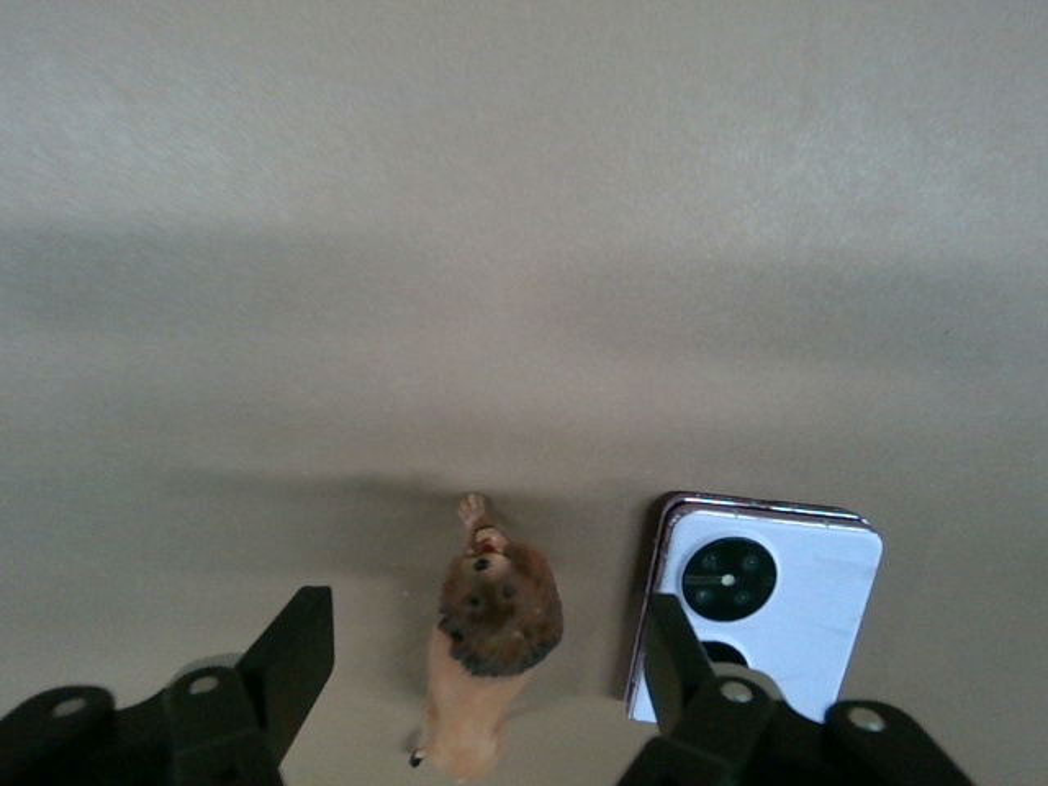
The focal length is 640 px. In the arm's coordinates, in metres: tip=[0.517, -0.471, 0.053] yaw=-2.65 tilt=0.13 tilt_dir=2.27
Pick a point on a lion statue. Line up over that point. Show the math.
Lion statue: at (475, 713)
Going straight down, the gripper lands at: (489, 640)
Error right in the image ≈ -0.006 m
Error up in the image ≈ -0.028 m
Image right, in the arm's axes = (cos(yaw), sin(yaw)) = (cos(-2.65), sin(-2.65)) = (-0.882, -0.472)
Image up, in the arm's axes = (-sin(yaw), cos(yaw)) = (0.472, -0.882)
Move = error right × image right + error up × image up = -0.006 × (-0.882, -0.472) + (-0.028) × (0.472, -0.882) = (-0.008, 0.028) m
Goal = tip + move = (0.517, -0.471) + (-0.008, 0.028) = (0.509, -0.443) m
Distance to move = √((-0.008)² + 0.028²) = 0.029 m
Lined up to begin with (within 0.02 m)? 0.029 ≥ 0.02, so no
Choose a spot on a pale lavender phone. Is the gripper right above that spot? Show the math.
Pale lavender phone: at (770, 608)
Going straight down, the gripper lands at: (489, 640)
Error right in the image ≈ 0.092 m
Error up in the image ≈ -0.019 m, after correcting for the viewing angle (in raw pixels, the point is above the landing spot)
Image right, in the arm's axes = (cos(yaw), sin(yaw)) = (cos(-2.65), sin(-2.65)) = (-0.882, -0.472)
Image up, in the arm's axes = (-sin(yaw), cos(yaw)) = (0.472, -0.882)
Move = error right × image right + error up × image up = 0.092 × (-0.882, -0.472) + (-0.019) × (0.472, -0.882) = (-0.090, -0.027) m
Goal = tip + move = (0.517, -0.471) + (-0.090, -0.027) = (0.427, -0.498) m
Distance to move = √((-0.090)² + (-0.027)²) = 0.094 m
Lined up (within 0.02 m)? 0.094 ≥ 0.02, so no
